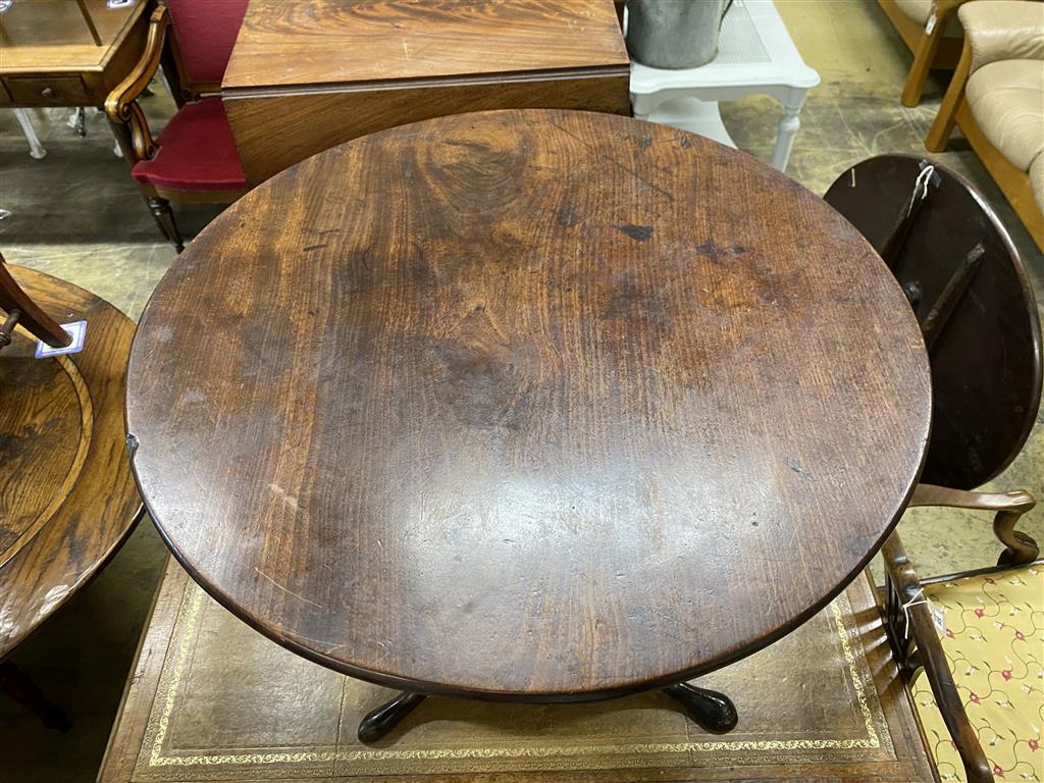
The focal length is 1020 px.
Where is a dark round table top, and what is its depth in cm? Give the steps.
Location: (528, 405)
Opposite edges: (127, 411), (929, 399)
Span in the image = √((929 - 127)² + (411 - 399)²) = 802 px
Real span ≈ 84.6 cm
Depth = focal length × real span / span in the image = 1020 × 84.6 / 802 = 107.6 cm
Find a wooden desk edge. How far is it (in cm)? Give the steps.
Location: (422, 82)
Opposite edges: (221, 94), (628, 69)
Span in the image = √((628 - 221)² + (94 - 69)²) = 408 px
Real span ≈ 64.0 cm
Depth = focal length × real span / span in the image = 1020 × 64.0 / 408 = 160.0 cm
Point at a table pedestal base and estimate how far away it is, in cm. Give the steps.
Location: (684, 692)
Opposite edges: (361, 721), (734, 705)
Span in the image = √((734 - 361)² + (721 - 705)²) = 373 px
Real span ≈ 48.4 cm
Depth = focal length × real span / span in the image = 1020 × 48.4 / 373 = 132.4 cm
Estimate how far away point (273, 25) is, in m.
1.676
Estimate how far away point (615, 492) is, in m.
1.009
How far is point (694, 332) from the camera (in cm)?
113.4
